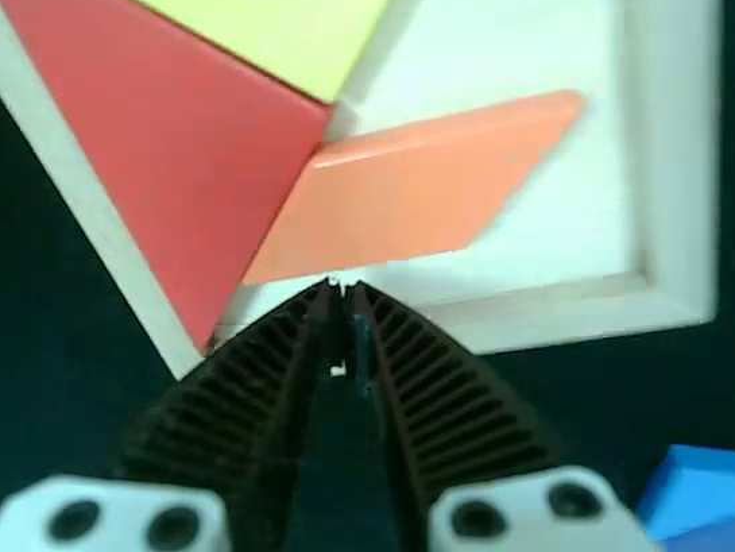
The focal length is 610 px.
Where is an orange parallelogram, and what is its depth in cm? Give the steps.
Location: (414, 188)
Opposite edges: (399, 127), (428, 253)
Size in pixels = √((428 - 399)² + (253 - 127)²) = 129 px
Physical size ≈ 2.9 cm
Depth = focal length · physical size / size in pixels = 610 · 2.9 / 129 = 13.7 cm
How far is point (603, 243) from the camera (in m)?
0.13
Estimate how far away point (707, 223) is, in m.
0.12
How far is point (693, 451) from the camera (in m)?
0.16
